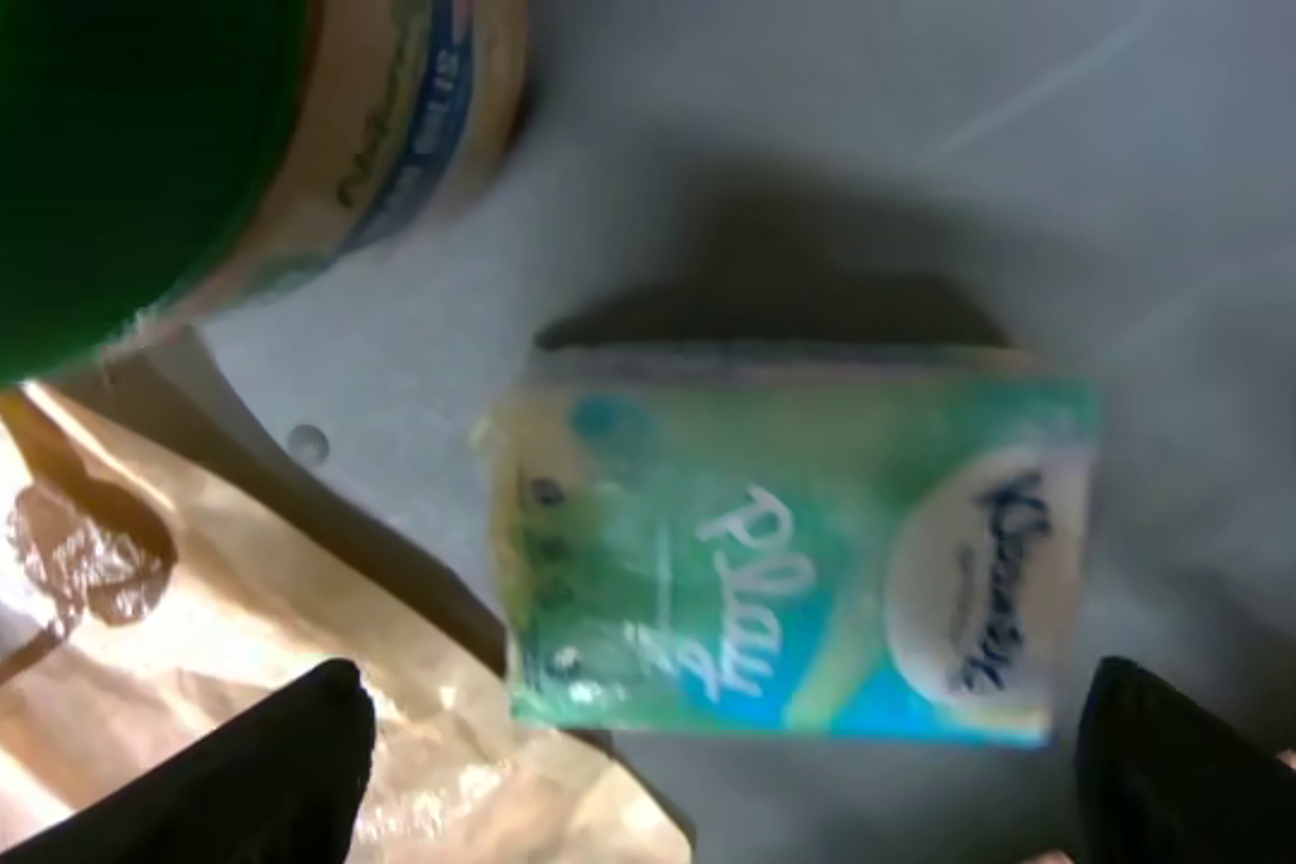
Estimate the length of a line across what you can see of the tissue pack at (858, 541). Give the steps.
True size ≈ 7.1 cm
Opposite edges: (493, 525), (1083, 552)
Size in pixels = √((1083 − 493)² + (552 − 525)²) = 591 px
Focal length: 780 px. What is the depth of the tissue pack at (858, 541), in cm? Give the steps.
Distance = focal length × true size / size in pixels = 780 × 7.1 / 591 = 9.4 cm
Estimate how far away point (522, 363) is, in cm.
11.9
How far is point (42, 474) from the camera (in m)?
0.108
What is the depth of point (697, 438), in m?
0.090
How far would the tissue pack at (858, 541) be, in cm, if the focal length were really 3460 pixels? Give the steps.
Distance = focal length × true size / size in pixels = 3460 × 7.1 / 591 = 41.6 cm
